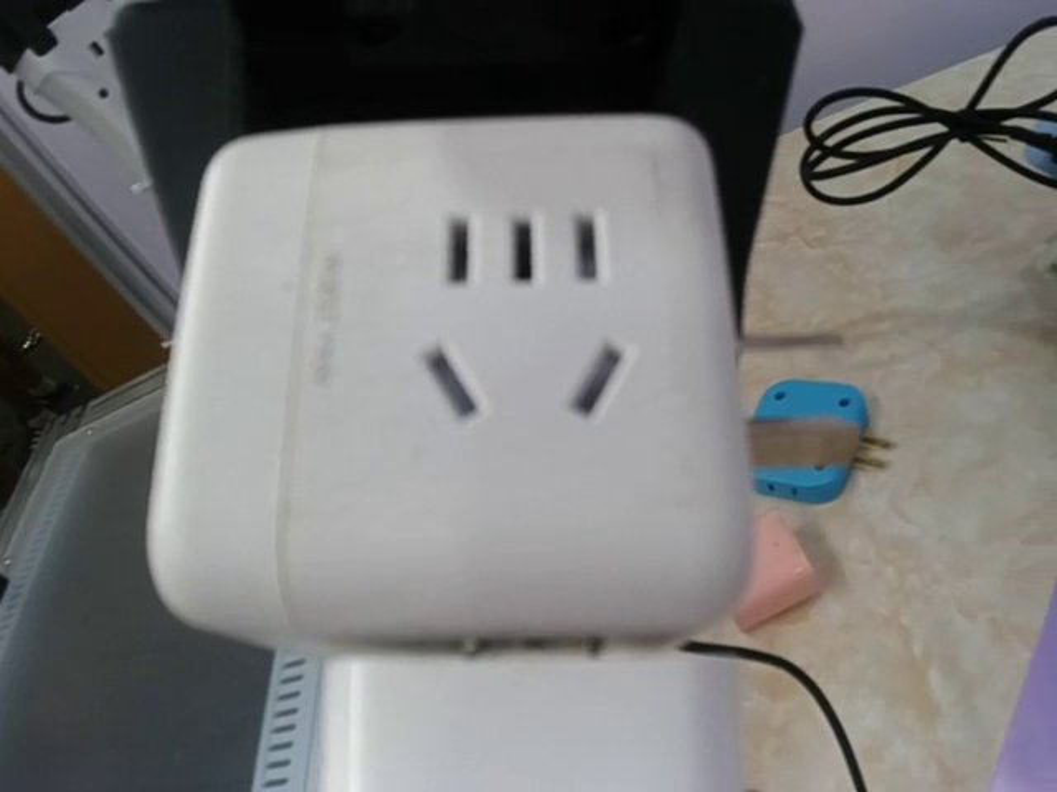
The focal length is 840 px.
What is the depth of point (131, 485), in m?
0.734
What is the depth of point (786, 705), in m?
0.340
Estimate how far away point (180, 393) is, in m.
0.079
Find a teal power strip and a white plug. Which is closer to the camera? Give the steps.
Teal power strip: at (795, 396), depth ≈ 42.9 cm
White plug: at (453, 428), depth ≈ 7.5 cm
Comparison: 7.5 < 42.9
Closer to the camera: white plug
